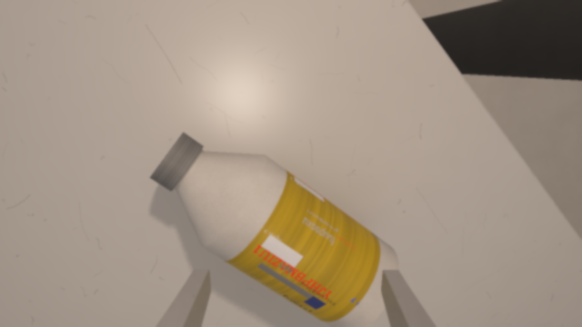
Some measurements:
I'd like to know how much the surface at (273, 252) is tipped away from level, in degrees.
5

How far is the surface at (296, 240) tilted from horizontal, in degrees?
17

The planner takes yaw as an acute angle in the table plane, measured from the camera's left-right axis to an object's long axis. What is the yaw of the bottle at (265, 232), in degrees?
38

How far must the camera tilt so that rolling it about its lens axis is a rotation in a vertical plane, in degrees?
73

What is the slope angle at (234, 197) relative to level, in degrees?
36

